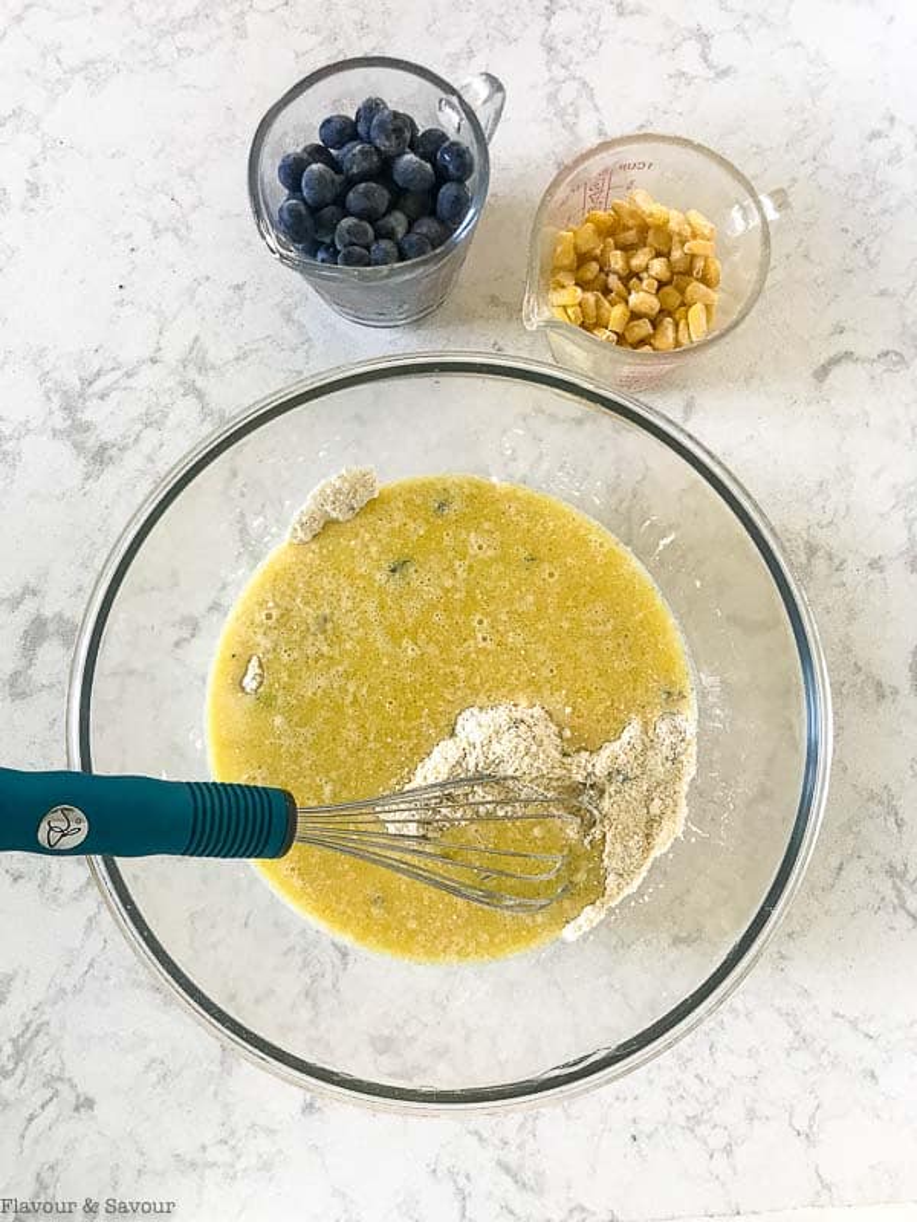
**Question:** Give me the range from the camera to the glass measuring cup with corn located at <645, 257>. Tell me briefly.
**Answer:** That's 63.6 cm.

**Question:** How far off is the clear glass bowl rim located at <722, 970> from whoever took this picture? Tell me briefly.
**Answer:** The depth is 63.0 cm.

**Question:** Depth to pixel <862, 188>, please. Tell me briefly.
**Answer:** About 67.3 cm from the camera.

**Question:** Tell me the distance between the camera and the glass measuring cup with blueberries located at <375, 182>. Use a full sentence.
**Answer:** The camera is 61.5 cm from the glass measuring cup with blueberries located at <375, 182>.

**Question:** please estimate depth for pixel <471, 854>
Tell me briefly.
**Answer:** Close to 63.3 cm.

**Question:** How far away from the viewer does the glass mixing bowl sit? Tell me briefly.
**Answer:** Its depth is about 64.3 cm.

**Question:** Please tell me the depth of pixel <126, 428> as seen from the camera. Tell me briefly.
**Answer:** 66.7 cm.

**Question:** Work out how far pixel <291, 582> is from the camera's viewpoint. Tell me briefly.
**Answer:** The depth is 64.9 cm.

